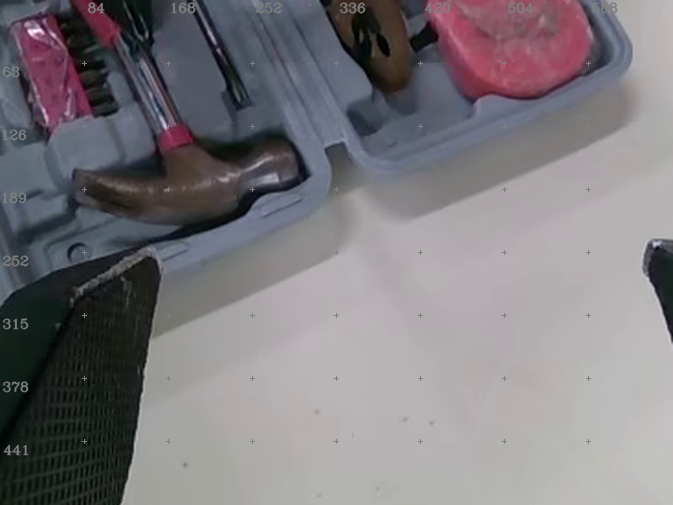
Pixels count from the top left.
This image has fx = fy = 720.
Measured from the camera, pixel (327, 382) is 249 mm away.
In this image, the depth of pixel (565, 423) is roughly 250 mm.
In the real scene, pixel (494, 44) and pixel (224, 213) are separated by 120 mm, point to point.
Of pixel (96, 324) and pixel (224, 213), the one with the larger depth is pixel (224, 213).
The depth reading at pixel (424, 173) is 269 mm.
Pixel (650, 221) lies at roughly 270 mm from the camera.
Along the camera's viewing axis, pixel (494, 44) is 266 mm out.
